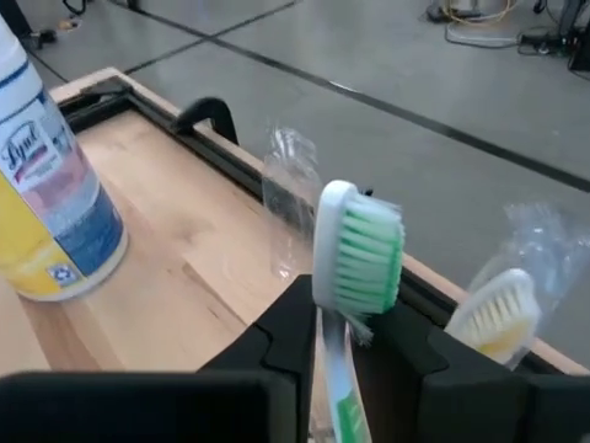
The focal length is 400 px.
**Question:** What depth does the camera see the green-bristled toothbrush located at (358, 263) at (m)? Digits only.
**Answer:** 0.08

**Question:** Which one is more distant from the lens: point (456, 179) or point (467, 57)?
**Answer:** point (467, 57)

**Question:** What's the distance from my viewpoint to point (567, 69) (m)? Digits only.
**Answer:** 2.22

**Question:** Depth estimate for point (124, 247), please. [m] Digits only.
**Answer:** 0.38

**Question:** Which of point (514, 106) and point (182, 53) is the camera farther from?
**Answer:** point (182, 53)

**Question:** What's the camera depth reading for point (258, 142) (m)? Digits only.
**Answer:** 2.04

